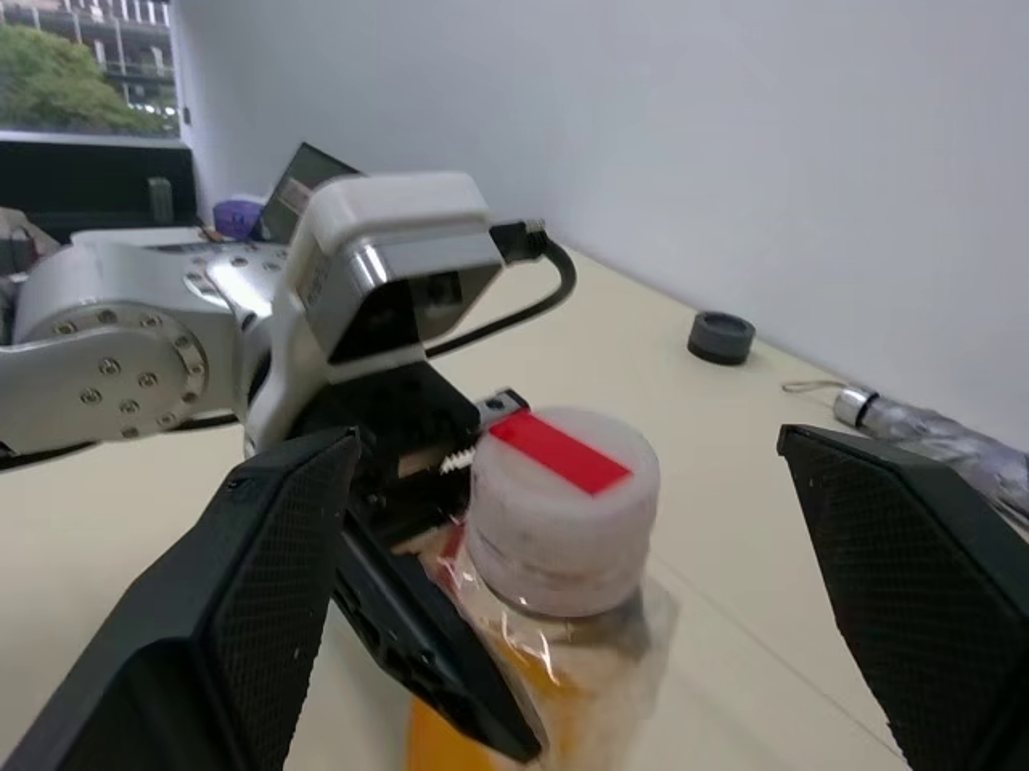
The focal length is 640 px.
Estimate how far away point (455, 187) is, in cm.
16.4
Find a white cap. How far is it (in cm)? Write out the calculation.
Position in the image: (563, 550)
Edge pixels: (471, 500), (653, 523)
Size in pixels = sqrt((653 - 471)**2 + (523 - 500)**2) = 183 px
Actual size ~ 3.9 cm
Distance from the camera = focal length * actual size / size in pixels = 640 * 3.9 / 183 = 13.6 cm
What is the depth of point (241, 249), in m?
0.246
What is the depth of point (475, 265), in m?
0.160
